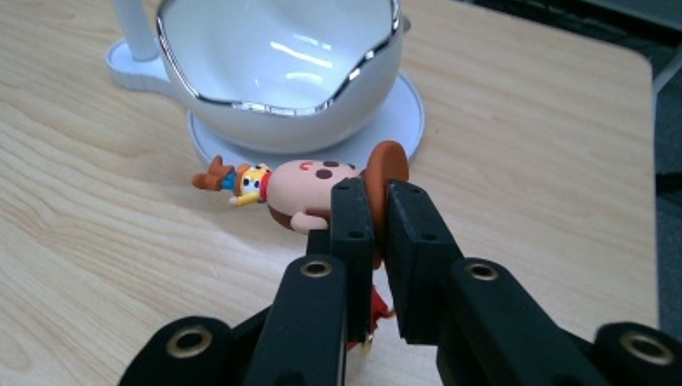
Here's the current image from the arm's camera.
**Is the white egg-shaped bowl at <279, 66> less than 520 mm out from the lens? Reply YES or NO.**
YES

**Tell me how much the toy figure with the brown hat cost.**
The photo doesn't show what the toy figure cost, so I can't tell.

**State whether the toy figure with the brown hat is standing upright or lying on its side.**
The toy figure is on its side, with its head pointing sideways rather than up.

**Pixel <274, 53> and pixel <401, 381>: which one is nearer to the camera? Tell me briefly.**
Going with pixel <401, 381>.

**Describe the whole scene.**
A black two-fingered gripper reaches over a light wood-grain table and has its fingers at the brown hat of a small cartoonish toy figure. Behind the toy is a glossy white bowl with a wavy, silvery rim, above a pale round base. A dark floor area shows beyond the table's edge on the right.

**Estimate the distance from the camera to pixel <93, 265>. Tell me briefly.**
I'd say 208 mm.

**Please determine how far apart the white egg-shaped bowl at <279, 66> and pixel <331, 35> are. Tell me briefly.**
Straight line: 42 mm.

